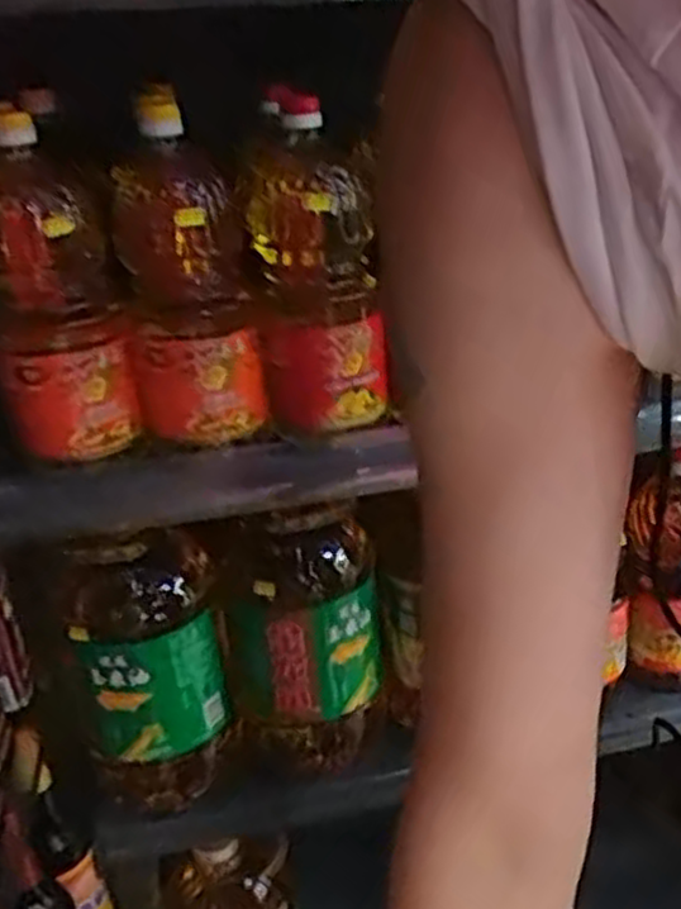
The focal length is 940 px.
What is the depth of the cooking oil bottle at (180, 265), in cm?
77.7
